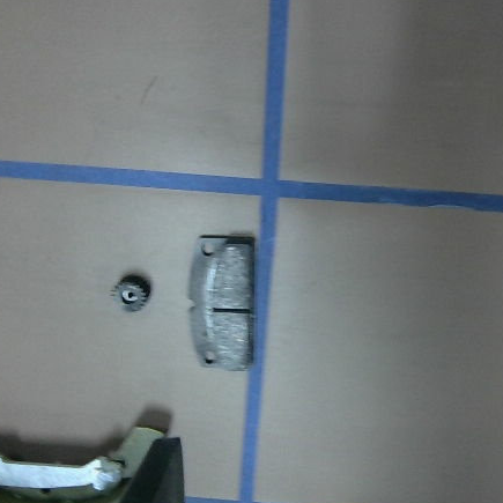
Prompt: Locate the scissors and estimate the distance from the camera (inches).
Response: I can't find the scissors in this picture.

